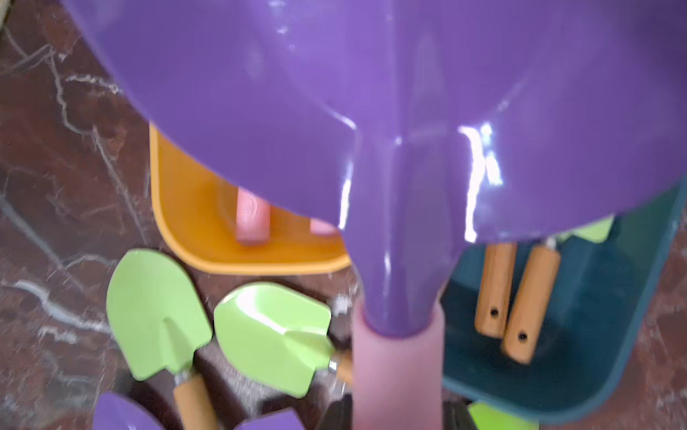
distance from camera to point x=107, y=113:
357 millimetres
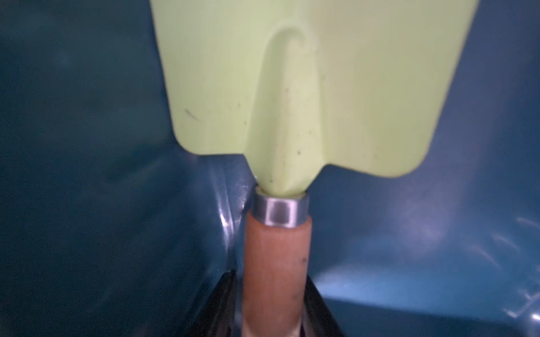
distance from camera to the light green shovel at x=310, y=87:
50 millimetres
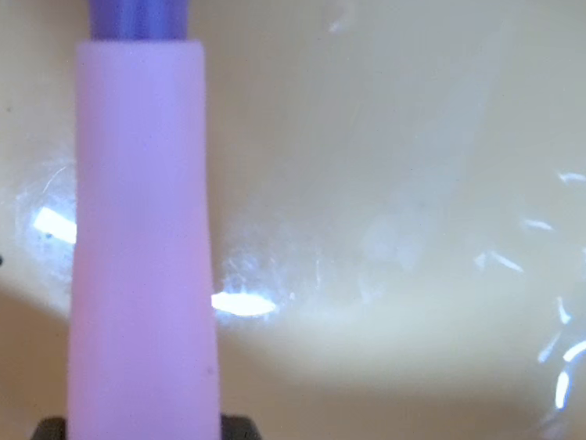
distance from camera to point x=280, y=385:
128 millimetres
